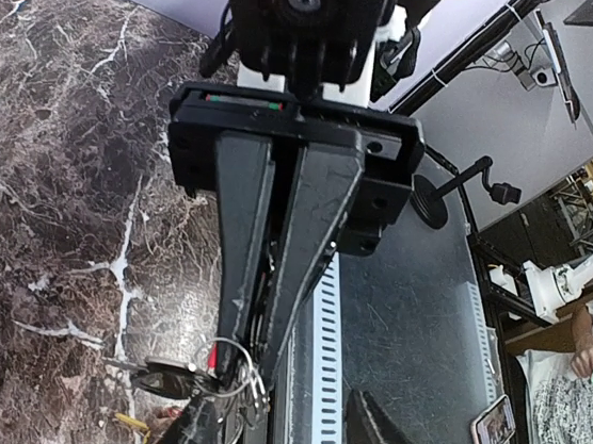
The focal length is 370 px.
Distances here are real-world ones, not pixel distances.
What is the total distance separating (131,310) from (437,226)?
54.1cm

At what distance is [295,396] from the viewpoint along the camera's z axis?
12.39 inches

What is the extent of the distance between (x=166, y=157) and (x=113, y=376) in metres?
0.226

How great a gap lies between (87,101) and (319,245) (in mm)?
344

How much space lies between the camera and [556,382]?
2.181 ft

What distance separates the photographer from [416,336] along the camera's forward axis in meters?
0.462

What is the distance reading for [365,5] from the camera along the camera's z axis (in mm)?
71

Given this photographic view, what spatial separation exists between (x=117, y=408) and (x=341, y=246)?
0.204 metres

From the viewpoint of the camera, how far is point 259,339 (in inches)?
4.14

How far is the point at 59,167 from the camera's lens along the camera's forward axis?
281 millimetres

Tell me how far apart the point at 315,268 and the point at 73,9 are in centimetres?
50.8

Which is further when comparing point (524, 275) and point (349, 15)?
point (524, 275)

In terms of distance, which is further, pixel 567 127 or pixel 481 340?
pixel 567 127

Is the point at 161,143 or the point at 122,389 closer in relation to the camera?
the point at 122,389

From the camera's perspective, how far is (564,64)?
0.475m

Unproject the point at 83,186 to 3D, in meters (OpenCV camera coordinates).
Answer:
(-0.190, -0.031, 0.288)

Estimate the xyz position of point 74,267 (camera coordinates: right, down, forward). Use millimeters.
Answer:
(-176, 37, 253)

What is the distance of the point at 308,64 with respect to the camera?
0.295 feet

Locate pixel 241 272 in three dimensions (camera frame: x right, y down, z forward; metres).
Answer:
(-0.016, 0.015, 0.107)

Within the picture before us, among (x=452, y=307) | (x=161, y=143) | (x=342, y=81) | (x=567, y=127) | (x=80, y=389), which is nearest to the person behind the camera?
(x=342, y=81)

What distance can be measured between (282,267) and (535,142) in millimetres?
1209

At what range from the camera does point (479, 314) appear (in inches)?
23.74

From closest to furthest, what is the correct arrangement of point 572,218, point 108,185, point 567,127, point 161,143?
point 108,185 < point 161,143 < point 567,127 < point 572,218
